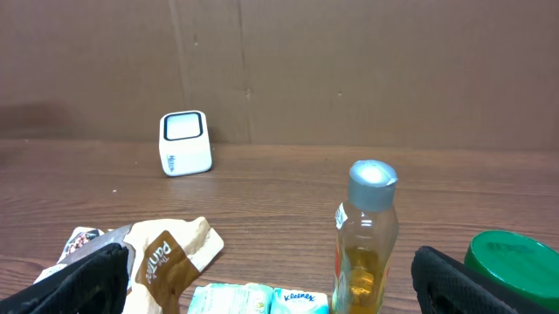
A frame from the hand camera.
Would you say the packet @ (x=173, y=245) is less than 34 cm from the gripper's fingertips?

Yes

